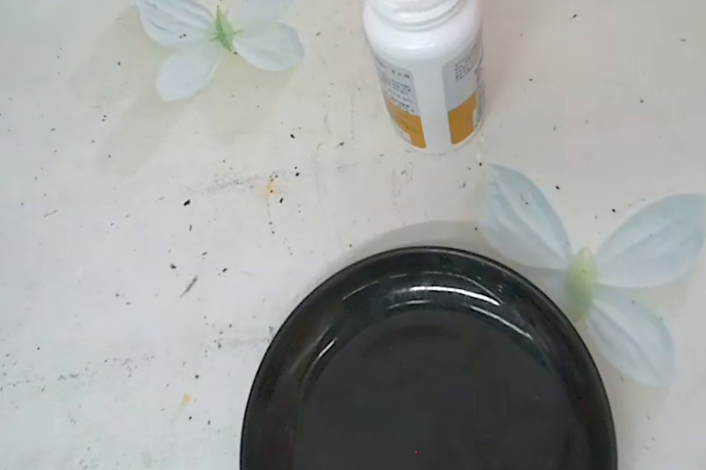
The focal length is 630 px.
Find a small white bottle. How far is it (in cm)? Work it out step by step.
Position in the image: (423, 43)
Edges: (368, 50), (481, 21)
Size in pixels = sqrt((481 - 368)**2 + (50 - 21)**2) = 117 px
Physical size ~ 4.7 cm
Depth = focal length * physical size / size in pixels = 630 * 4.7 / 117 = 25.3 cm
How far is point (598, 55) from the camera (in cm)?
33.2
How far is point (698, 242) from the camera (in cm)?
28.7
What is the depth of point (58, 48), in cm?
38.8
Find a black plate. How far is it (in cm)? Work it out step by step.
Position in the image: (426, 455)
Edges: (239, 463), (617, 463)
Size in pixels = 617 - 239 = 378 px
Physical size ~ 15.0 cm
Depth = focal length * physical size / size in pixels = 630 * 15.0 / 378 = 25.0 cm
